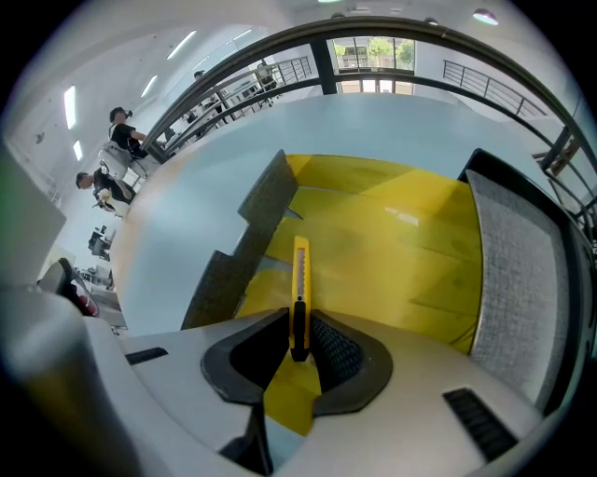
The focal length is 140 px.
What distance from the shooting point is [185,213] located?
0.792 feet

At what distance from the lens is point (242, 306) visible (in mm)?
133

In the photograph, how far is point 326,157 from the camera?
118mm

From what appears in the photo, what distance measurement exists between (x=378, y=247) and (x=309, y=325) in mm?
88

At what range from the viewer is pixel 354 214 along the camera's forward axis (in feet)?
0.437

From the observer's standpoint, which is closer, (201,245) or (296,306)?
(296,306)

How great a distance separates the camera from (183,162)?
1.462ft

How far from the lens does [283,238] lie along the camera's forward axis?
0.149 m

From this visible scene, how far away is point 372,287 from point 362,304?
1.6 centimetres

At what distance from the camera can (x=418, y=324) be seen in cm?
8.0

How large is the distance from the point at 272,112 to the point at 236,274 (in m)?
0.497

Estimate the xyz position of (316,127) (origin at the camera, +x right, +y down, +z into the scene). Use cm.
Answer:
(3.3, -21.9, 23.2)

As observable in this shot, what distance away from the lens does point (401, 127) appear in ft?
0.567

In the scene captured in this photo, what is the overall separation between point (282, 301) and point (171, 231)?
28.5cm

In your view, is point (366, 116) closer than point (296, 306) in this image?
No

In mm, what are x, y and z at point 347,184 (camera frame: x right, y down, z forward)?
(49, -56, 136)

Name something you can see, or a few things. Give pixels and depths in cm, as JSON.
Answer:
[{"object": "open box", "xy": [392, 251], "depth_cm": 10.9}, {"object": "yellow utility knife", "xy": [300, 279], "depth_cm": 11.7}]

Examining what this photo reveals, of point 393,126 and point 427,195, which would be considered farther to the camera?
point 393,126
